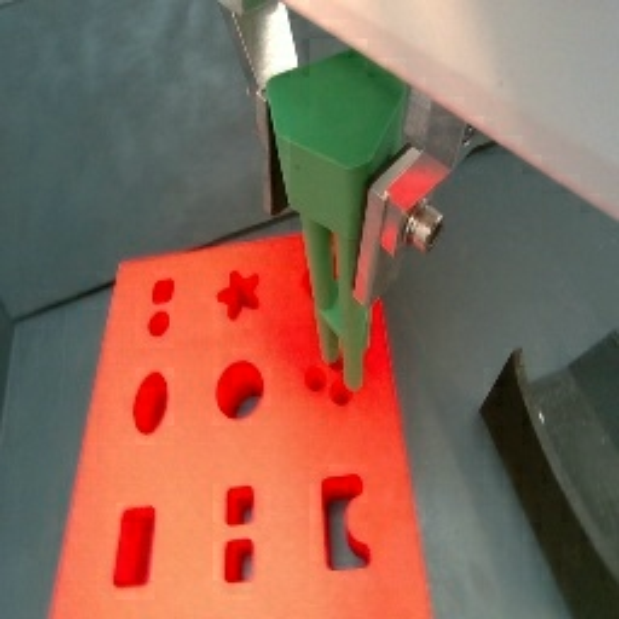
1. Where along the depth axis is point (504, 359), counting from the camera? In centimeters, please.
About 32.2 cm
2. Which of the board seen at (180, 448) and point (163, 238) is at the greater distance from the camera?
Point (163, 238)
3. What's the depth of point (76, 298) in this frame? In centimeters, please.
About 40.0 cm
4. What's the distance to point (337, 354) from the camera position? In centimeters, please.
About 21.8 cm
